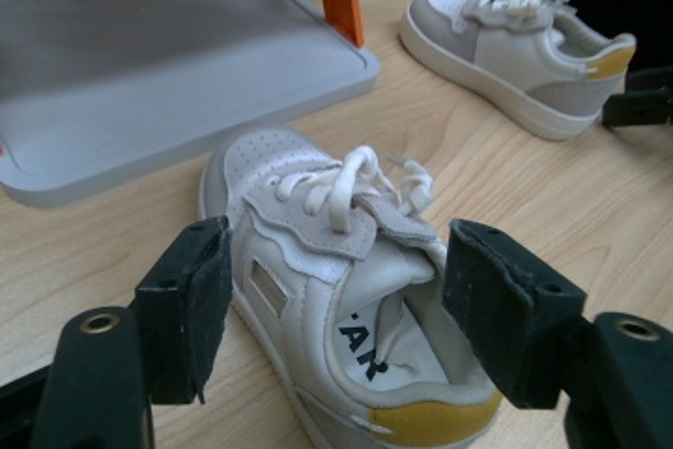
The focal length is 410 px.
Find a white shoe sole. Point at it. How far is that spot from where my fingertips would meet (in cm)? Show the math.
Where the fingertips would meet: pixel (336, 247), depth ≈ 11.2 cm
White shoe sole: pixel (554, 126), depth ≈ 28.2 cm
Ahead = object depth − fingertip depth = 28.2 − 11.2 = 17.0 cm
Right of the fingertips ≈ 17.0 cm
Down from the fingertips ≈ -7.5 cm
Straight-line distance = √(ahead² + right² + down²) = √(17.0² + 17.0² + (-7.5)²) = 25.2 cm
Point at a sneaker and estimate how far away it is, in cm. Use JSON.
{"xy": [339, 249], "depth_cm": 10.6}
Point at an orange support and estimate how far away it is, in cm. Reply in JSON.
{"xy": [350, 17], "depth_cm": 28.2}
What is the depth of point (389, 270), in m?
0.119
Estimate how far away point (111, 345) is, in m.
0.062
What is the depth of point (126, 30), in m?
0.258
